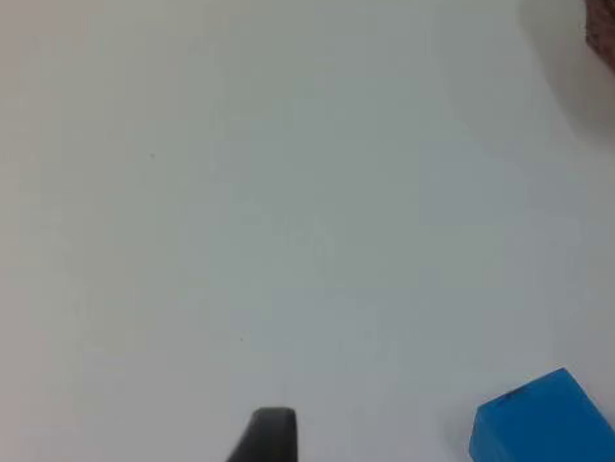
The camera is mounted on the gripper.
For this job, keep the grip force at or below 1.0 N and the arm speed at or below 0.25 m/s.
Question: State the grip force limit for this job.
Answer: 1.0 N

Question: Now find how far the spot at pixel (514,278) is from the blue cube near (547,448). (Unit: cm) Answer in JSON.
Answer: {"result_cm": 14.0}

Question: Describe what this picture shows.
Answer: A mostly bare, pale surface with a blue block at the lower right, part of a dark reddish-brown object at the top right corner, and a blurry black gripper tip at the bottom edge.

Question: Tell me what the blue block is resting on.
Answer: A pale, whitish surface

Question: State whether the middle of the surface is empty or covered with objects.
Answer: The middle of the surface is empty.

